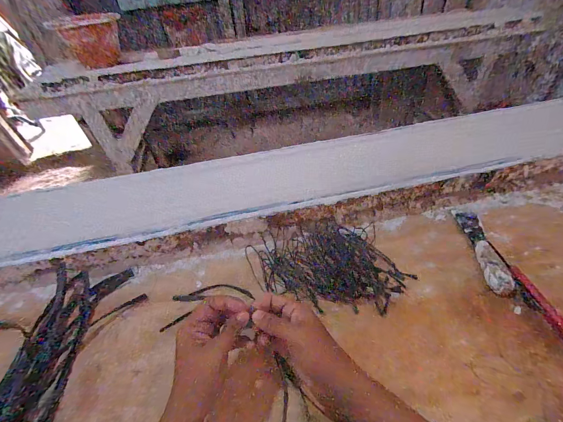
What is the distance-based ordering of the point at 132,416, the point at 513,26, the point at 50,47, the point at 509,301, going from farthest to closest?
1. the point at 513,26
2. the point at 50,47
3. the point at 509,301
4. the point at 132,416

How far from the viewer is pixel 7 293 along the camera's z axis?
45.5 centimetres

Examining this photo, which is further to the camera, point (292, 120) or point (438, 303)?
point (292, 120)

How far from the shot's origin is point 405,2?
1321 millimetres

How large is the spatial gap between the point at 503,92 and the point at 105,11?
1879 millimetres

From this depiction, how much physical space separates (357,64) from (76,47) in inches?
47.78

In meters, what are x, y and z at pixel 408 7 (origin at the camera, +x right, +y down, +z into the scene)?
(0.596, -0.958, 1.317)

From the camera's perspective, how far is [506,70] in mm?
1352

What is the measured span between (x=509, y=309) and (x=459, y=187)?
243 mm

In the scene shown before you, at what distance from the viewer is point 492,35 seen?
1327mm

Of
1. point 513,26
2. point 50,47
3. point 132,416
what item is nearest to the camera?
point 132,416

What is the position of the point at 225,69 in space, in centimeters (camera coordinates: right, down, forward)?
(-25.0, -63.0, 124.4)

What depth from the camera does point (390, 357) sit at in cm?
35.5

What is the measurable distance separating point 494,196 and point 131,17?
58.90 inches

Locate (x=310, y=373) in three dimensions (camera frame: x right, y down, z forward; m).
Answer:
(0.035, 0.196, 0.336)

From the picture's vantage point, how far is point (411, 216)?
52.8 centimetres

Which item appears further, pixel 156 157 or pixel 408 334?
pixel 156 157

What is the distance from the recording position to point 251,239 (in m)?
0.50

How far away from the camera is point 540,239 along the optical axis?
0.47 m

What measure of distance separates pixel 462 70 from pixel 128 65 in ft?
5.35

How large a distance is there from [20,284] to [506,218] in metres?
0.83

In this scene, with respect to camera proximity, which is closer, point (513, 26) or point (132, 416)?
point (132, 416)

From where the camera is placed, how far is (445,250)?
46.7cm
